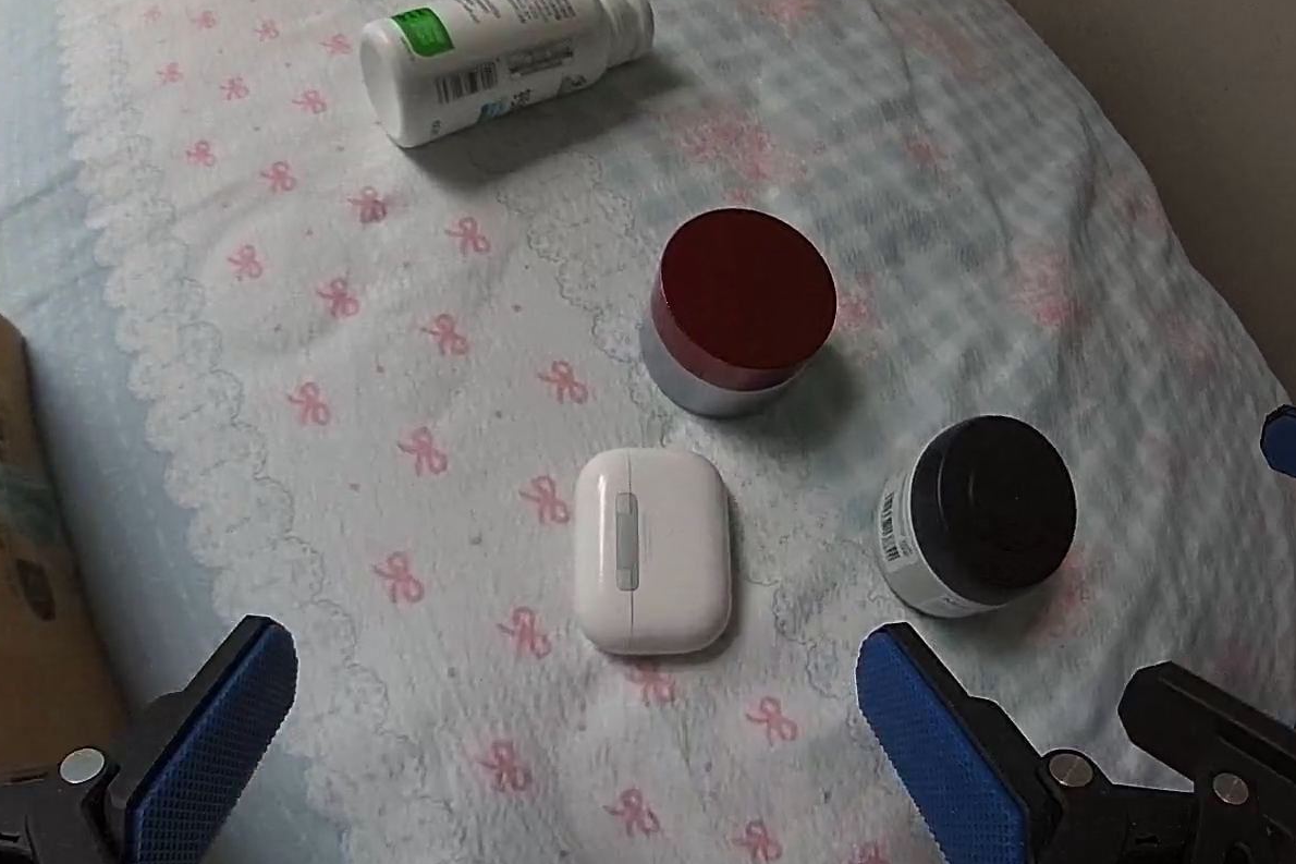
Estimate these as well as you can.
Measured across, the small white case comes to 4.3 cm.
